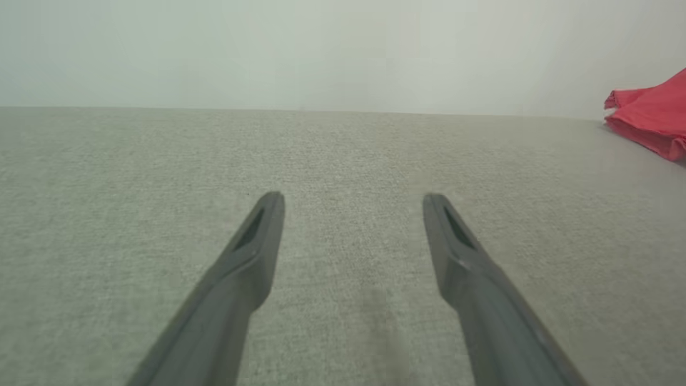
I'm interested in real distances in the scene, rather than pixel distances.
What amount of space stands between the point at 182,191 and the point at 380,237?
102mm

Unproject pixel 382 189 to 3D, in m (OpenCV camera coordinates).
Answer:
(0.023, -0.003, 0.196)

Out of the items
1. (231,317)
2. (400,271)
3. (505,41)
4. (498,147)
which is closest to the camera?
(231,317)

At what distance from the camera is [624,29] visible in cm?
54.5

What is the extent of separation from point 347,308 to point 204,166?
0.390 ft

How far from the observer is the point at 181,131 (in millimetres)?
234

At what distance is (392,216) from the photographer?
0.18 m

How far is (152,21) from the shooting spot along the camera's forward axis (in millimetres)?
379

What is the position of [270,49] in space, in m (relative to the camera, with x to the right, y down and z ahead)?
(-0.092, -0.184, 0.429)

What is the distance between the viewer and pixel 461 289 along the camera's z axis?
0.273 feet

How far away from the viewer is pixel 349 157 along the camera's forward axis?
0.731 feet

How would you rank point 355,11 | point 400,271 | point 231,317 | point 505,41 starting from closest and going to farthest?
point 231,317, point 400,271, point 355,11, point 505,41

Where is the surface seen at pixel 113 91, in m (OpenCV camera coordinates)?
(-0.283, -0.125, 0.411)

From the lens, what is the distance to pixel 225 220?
0.16 m

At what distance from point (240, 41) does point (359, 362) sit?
40.8 cm

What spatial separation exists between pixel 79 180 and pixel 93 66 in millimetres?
304

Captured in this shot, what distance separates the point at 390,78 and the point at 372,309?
0.42 meters

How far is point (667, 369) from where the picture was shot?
126 mm

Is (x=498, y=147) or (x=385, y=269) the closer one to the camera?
(x=385, y=269)

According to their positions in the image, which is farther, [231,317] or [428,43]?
[428,43]

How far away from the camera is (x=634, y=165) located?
274mm

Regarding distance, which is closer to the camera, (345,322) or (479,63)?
(345,322)

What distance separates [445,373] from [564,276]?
81mm
